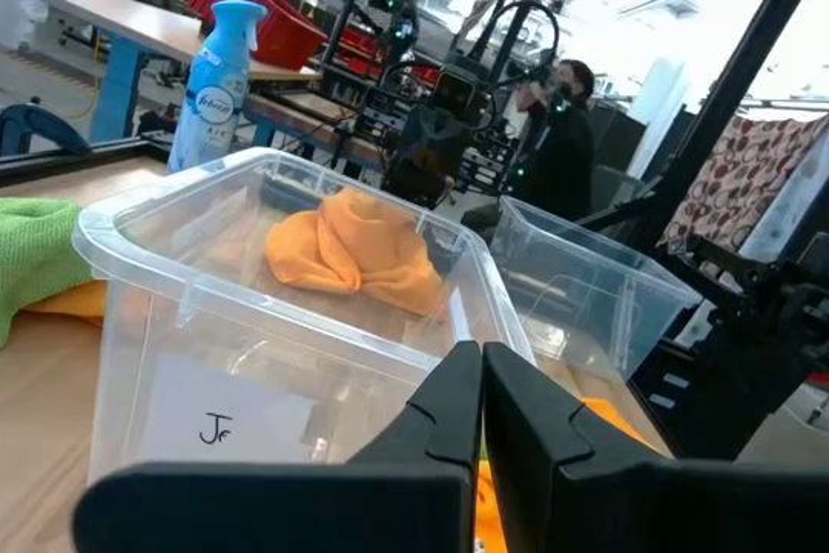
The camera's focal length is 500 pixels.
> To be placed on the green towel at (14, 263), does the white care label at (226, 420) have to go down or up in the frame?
up
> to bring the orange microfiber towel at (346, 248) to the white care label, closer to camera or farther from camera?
closer
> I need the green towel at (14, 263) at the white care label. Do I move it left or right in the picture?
right
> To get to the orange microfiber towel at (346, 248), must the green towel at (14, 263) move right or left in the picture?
right
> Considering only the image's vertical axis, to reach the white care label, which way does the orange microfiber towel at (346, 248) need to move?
down
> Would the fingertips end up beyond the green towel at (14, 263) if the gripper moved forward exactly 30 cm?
yes
